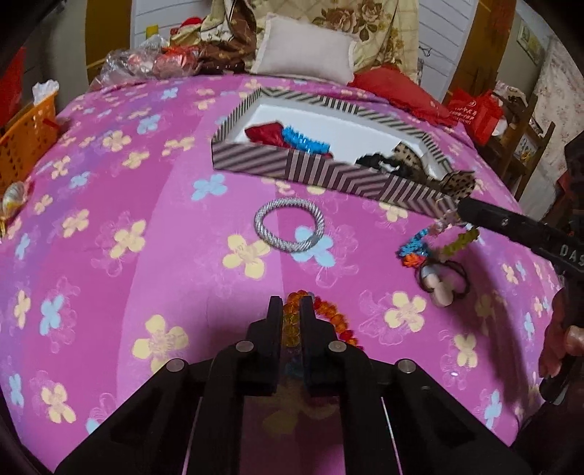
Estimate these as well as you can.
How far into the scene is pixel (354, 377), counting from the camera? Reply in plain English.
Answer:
About 2.5 in.
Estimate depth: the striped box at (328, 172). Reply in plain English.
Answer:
Estimated at 8.2 in.
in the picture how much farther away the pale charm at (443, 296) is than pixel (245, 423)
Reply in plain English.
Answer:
It's 2.6 in deeper.
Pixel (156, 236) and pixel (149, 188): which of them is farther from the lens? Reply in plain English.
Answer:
Pixel (149, 188) lies farther out.
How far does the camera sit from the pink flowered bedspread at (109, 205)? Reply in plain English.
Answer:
About 6.7 in.
